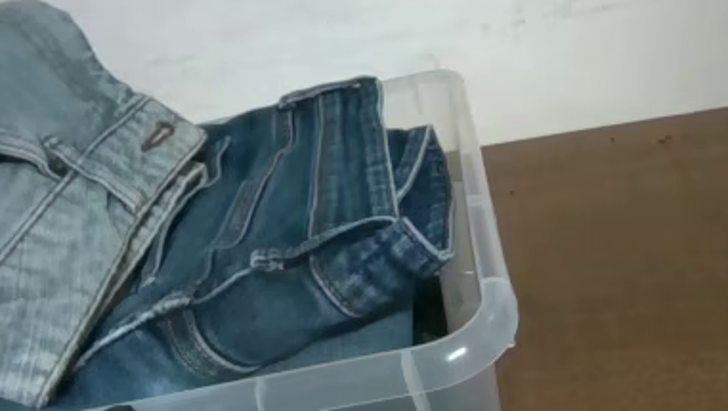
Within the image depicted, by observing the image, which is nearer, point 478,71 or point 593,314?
point 593,314

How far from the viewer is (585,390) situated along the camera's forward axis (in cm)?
31.7

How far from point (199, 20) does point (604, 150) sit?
408mm

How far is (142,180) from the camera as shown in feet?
1.128

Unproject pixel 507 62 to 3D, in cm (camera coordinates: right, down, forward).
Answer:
(13.9, -13.8, 58.7)

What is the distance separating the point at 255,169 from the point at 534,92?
35.0 centimetres

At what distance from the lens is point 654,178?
482mm

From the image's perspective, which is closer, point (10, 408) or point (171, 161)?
point (10, 408)

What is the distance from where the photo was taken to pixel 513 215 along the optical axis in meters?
0.494

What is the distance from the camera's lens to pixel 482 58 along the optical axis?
590 millimetres

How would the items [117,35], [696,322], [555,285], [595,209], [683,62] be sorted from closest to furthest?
[696,322]
[555,285]
[595,209]
[683,62]
[117,35]

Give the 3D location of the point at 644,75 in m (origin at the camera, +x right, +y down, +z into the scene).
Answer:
(0.269, -0.125, 0.564)

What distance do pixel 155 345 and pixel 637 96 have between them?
0.506 meters

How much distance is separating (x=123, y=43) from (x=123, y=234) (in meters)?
0.408

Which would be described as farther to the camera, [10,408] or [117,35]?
[117,35]

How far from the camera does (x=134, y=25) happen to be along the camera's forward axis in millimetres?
644

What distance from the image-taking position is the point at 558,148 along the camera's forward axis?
579 mm

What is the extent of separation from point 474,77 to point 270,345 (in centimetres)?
43.1

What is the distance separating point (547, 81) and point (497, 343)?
0.467m

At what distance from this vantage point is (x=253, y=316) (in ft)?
0.780

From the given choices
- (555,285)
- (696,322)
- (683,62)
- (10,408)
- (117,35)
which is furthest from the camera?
(117,35)

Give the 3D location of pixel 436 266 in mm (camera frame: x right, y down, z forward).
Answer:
(28, 23, 234)

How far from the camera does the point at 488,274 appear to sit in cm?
19.2
